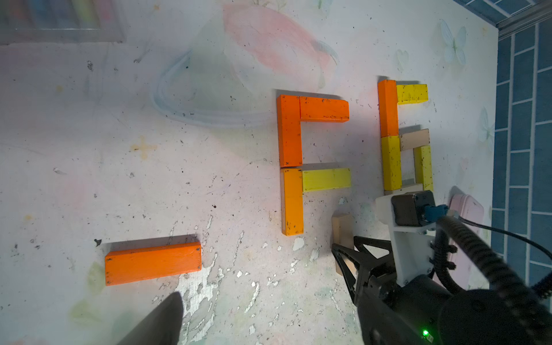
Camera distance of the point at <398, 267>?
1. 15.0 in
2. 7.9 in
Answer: 2.
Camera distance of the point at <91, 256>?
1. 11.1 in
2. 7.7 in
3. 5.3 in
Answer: 2.
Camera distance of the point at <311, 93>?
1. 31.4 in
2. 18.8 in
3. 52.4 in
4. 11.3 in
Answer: 4.
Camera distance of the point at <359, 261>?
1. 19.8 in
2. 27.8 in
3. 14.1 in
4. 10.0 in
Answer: 4.
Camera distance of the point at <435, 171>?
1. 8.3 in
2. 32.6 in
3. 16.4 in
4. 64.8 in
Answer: 3.
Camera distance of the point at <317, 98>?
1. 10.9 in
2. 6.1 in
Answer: 1.
